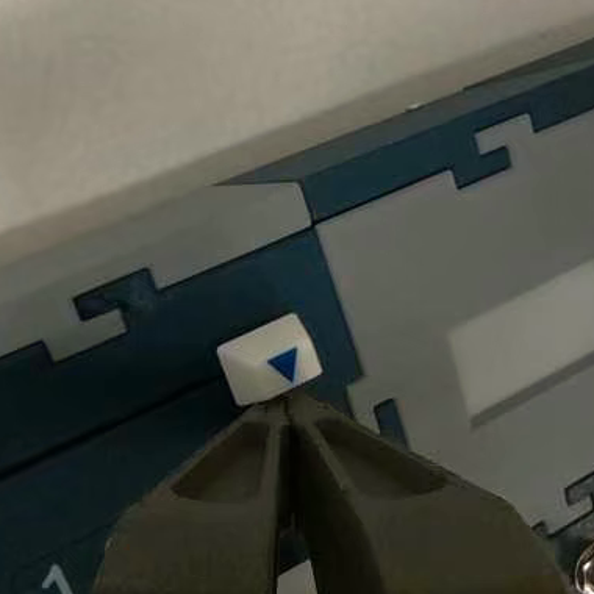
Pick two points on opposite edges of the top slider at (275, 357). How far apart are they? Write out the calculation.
Actual span ≈ 1.9 cm
Opposite edges: (226, 379), (313, 342)
Span in the image = sqrt((313 - 226)^2 + (379 - 342)^2) = 95 px
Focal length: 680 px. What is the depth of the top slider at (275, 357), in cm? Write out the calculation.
Distance from the camera = focal length * actual span / span in the image = 680 * 1.9 / 95 = 13.6 cm
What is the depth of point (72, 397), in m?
0.14
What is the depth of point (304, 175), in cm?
14.9
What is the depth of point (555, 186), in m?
0.17
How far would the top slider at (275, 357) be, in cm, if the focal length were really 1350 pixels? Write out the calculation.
Distance from the camera = focal length * actual span / span in the image = 1350 * 1.9 / 95 = 27.0 cm
